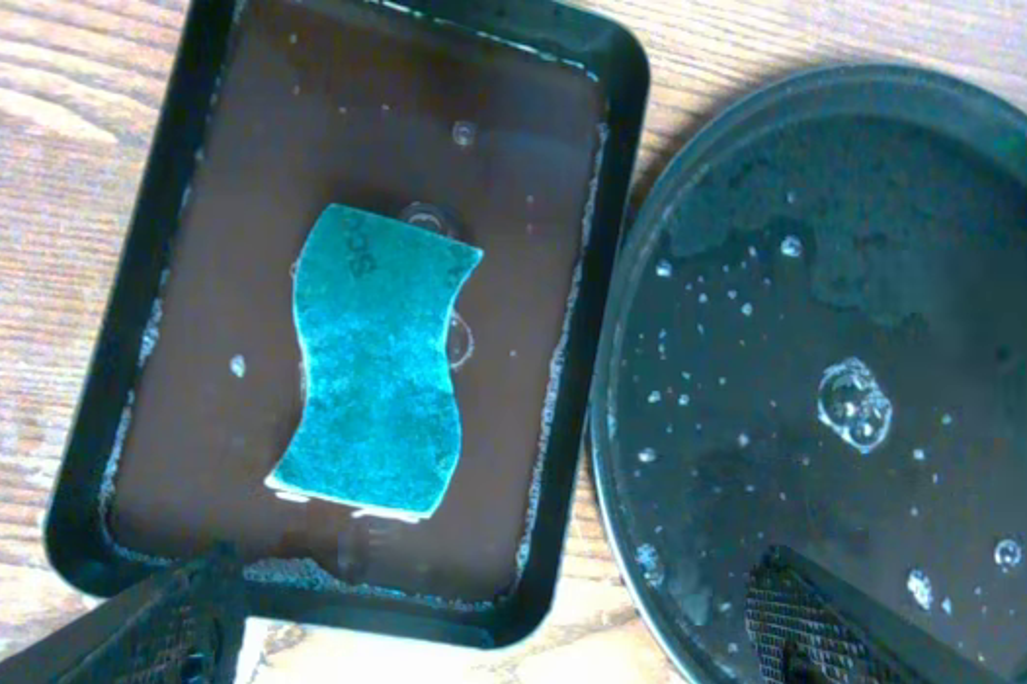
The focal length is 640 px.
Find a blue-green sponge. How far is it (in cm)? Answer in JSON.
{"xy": [383, 272], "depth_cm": 25.5}
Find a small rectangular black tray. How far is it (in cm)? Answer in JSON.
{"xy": [358, 51], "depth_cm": 28.2}
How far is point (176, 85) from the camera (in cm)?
23.6
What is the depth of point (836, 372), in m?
0.327
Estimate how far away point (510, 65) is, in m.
0.298
